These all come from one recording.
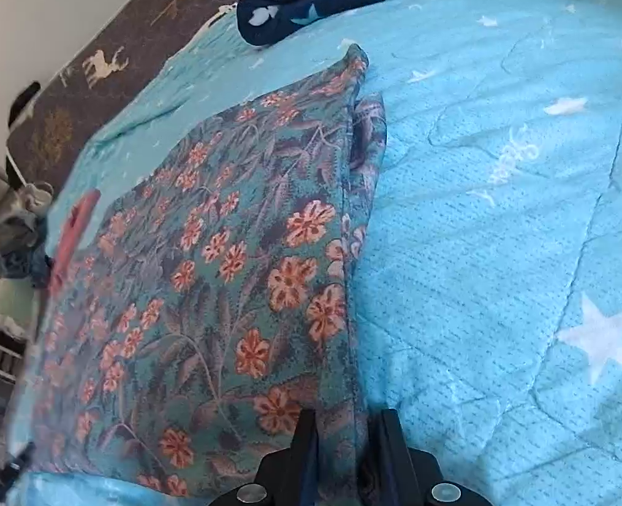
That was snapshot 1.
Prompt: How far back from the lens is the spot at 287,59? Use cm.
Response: 38.1

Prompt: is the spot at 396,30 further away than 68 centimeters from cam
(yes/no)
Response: No.

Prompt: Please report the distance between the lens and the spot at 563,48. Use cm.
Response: 21.2

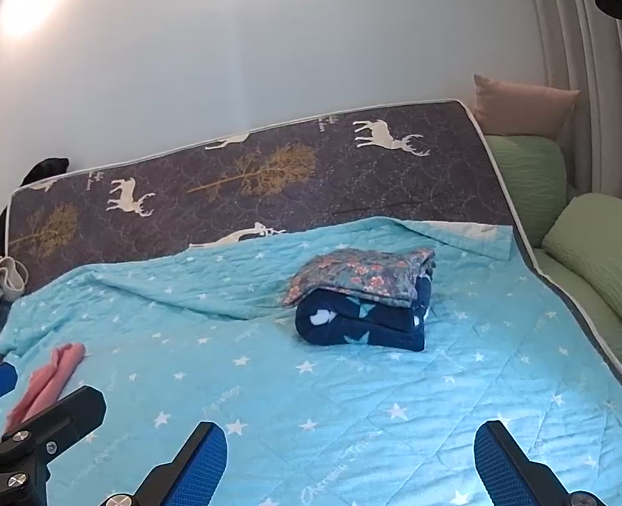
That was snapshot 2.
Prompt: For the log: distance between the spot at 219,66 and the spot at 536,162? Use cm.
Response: 119.6

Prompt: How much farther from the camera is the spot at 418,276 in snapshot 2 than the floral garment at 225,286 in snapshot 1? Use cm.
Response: 43.2

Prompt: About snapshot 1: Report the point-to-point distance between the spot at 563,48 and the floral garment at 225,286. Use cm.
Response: 29.0

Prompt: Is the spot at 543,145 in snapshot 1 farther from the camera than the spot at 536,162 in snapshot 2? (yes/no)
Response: No.

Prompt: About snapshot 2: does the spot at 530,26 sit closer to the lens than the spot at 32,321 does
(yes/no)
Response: No.

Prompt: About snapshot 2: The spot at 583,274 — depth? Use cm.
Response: 82.9

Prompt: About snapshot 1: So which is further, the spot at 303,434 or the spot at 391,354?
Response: spot at 391,354

